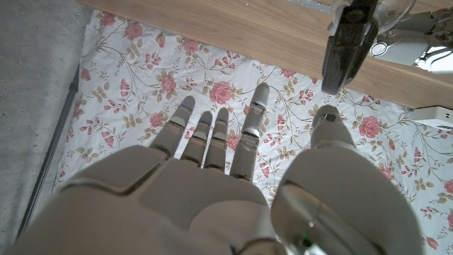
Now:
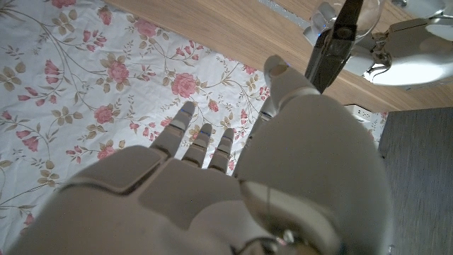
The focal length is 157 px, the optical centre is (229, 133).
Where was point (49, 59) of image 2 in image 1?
[123, 78]
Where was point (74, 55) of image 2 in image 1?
[139, 74]
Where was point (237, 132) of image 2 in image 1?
[273, 138]
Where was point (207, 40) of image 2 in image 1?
[242, 48]
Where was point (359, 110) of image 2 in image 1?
[448, 113]
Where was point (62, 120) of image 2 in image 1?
[129, 124]
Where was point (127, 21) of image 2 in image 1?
[176, 42]
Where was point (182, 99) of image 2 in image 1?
[218, 105]
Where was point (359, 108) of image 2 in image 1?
[447, 111]
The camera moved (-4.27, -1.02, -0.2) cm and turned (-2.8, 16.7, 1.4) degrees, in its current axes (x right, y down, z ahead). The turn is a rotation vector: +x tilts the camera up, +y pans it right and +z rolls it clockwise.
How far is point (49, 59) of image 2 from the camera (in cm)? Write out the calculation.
Match in image 1: (123, 78)
Lens distortion: small, but non-square pixels can throw off triangulation
Estimated depth ≈ 41.6 cm
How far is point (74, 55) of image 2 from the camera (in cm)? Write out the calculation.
Match in image 1: (139, 74)
Lens distortion: small, but non-square pixels can throw off triangulation
Estimated depth ≈ 43.6 cm
